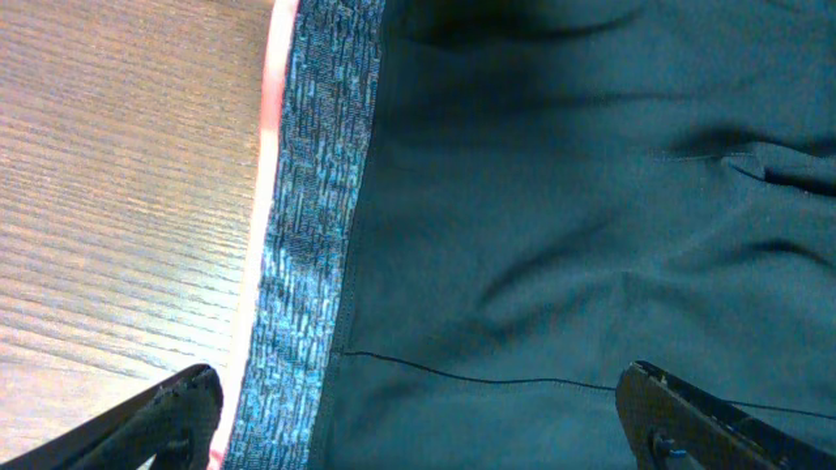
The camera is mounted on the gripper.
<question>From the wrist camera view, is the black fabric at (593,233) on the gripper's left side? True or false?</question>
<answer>false</answer>
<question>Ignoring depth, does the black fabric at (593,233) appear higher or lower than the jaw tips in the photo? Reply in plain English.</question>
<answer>In the photo, the black fabric at (593,233) appears higher than the jaw tips.</answer>
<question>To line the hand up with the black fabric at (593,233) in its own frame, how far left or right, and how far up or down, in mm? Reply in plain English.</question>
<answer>Shift 89 millimetres right and 22 millimetres down.</answer>
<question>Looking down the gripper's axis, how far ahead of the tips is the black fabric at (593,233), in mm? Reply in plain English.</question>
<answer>Around 125 millimetres to go.</answer>
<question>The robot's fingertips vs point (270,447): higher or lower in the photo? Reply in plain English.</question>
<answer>The robot's fingertips are higher in the photo.</answer>
